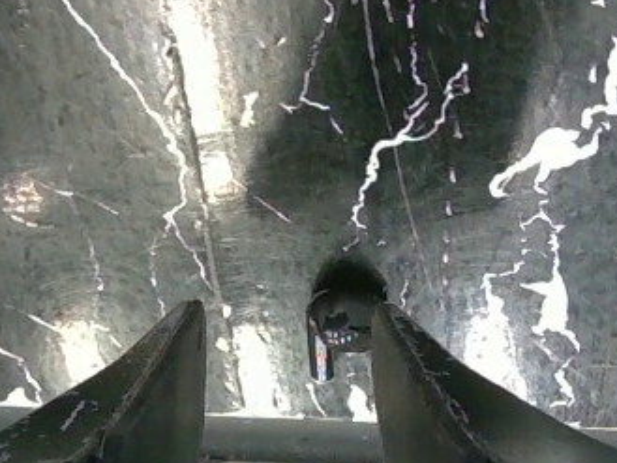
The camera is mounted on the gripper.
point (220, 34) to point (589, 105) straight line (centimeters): 7.3
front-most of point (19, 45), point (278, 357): point (19, 45)
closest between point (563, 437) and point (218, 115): point (563, 437)
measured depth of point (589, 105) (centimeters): 14.2
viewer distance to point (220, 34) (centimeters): 14.5
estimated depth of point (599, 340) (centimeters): 17.2
